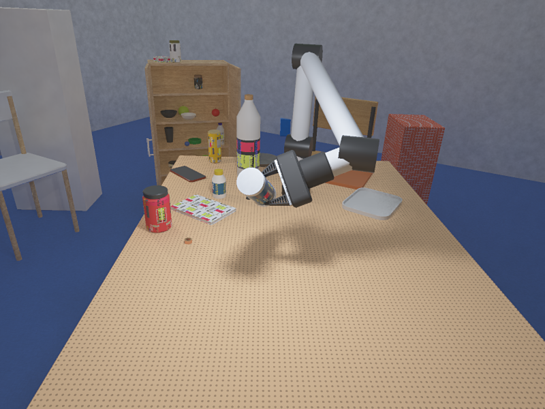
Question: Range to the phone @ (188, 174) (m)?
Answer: 1.49m

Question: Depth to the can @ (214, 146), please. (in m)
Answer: 1.59m

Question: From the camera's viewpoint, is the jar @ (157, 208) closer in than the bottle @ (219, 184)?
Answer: yes

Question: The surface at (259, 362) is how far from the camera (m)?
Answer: 0.70m

